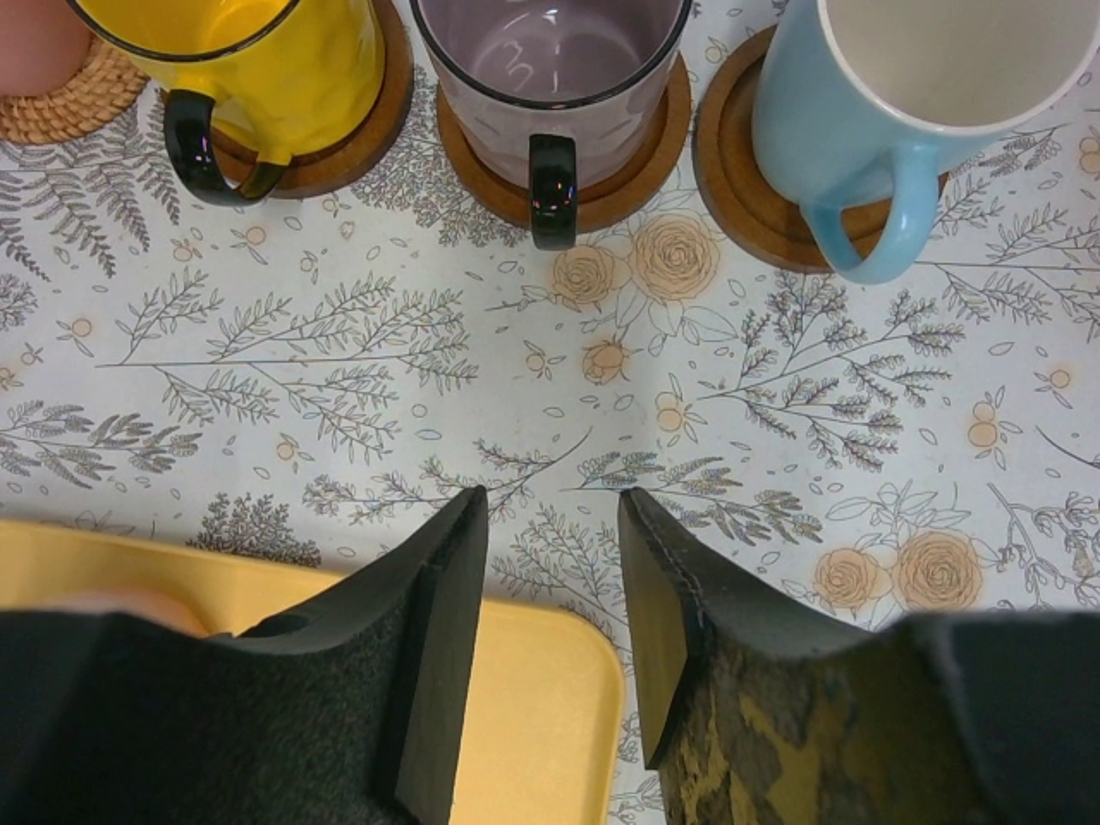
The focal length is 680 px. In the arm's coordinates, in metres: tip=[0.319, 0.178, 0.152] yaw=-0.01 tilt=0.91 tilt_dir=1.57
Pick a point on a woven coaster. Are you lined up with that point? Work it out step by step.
Woven coaster: at (109, 81)
Where the gripper would land if lowered straight down: (562, 475)
Offset right in the picture ≈ -0.199 m
Offset up in the picture ≈ 0.175 m
Picture right, in the arm's axes = (cos(yaw), sin(yaw)) = (cos(-0.01), sin(-0.01)) = (1.000, -0.010)
Picture up, in the arm's axes = (-sin(yaw), cos(yaw)) = (0.010, 1.000)
Move = offset right × picture right + offset up × picture up = -0.199 × (1.000, -0.010) + 0.175 × (0.010, 1.000) = (-0.197, 0.177) m
Target = tip + move = (0.319, 0.178) + (-0.197, 0.177) = (0.122, 0.355) m
Distance to move = √((-0.197)² + 0.177²) = 0.265 m
Lined up (within 0.02 m)? 0.265 ≥ 0.02, so no
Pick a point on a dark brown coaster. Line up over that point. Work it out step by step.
Dark brown coaster: at (765, 224)
Where the gripper would land if lowered straight down: (562, 475)
Offset right in the picture ≈ 0.088 m
Offset up in the picture ≈ 0.108 m
Picture right, in the arm's axes = (cos(yaw), sin(yaw)) = (cos(-0.01), sin(-0.01)) = (1.000, -0.010)
Picture up, in the arm's axes = (-sin(yaw), cos(yaw)) = (0.010, 1.000)
Move = offset right × picture right + offset up × picture up = 0.088 × (1.000, -0.010) + 0.108 × (0.010, 1.000) = (0.089, 0.107) m
Target = tip + move = (0.319, 0.178) + (0.089, 0.107) = (0.408, 0.285) m
Distance to move = √(0.089² + 0.107²) = 0.139 m
Lined up before moving (within 0.02 m)? 0.139 ≥ 0.02, so no
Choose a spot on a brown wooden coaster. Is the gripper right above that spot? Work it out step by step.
Brown wooden coaster: at (609, 201)
Where the gripper would land if lowered straight down: (562, 475)
Offset right in the picture ≈ 0.021 m
Offset up in the picture ≈ 0.117 m
Picture right, in the arm's axes = (cos(yaw), sin(yaw)) = (cos(-0.01), sin(-0.01)) = (1.000, -0.010)
Picture up, in the arm's axes = (-sin(yaw), cos(yaw)) = (0.010, 1.000)
Move = offset right × picture right + offset up × picture up = 0.021 × (1.000, -0.010) + 0.117 × (0.010, 1.000) = (0.022, 0.117) m
Target = tip + move = (0.319, 0.178) + (0.022, 0.117) = (0.341, 0.295) m
Distance to move = √(0.022² + 0.117²) = 0.119 m
Lined up (within 0.02 m)? 0.119 ≥ 0.02, so no
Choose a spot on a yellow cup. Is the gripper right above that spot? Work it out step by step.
Yellow cup: at (281, 73)
Where the gripper would land if lowered straight down: (562, 475)
Offset right in the picture ≈ -0.091 m
Offset up in the picture ≈ 0.138 m
Picture right, in the arm's axes = (cos(yaw), sin(yaw)) = (cos(-0.01), sin(-0.01)) = (1.000, -0.010)
Picture up, in the arm's axes = (-sin(yaw), cos(yaw)) = (0.010, 1.000)
Move = offset right × picture right + offset up × picture up = -0.091 × (1.000, -0.010) + 0.138 × (0.010, 1.000) = (-0.090, 0.139) m
Target = tip + move = (0.319, 0.178) + (-0.090, 0.139) = (0.229, 0.317) m
Distance to move = √((-0.090)² + 0.139²) = 0.166 m
Lined up (within 0.02 m)? 0.166 ≥ 0.02, so no
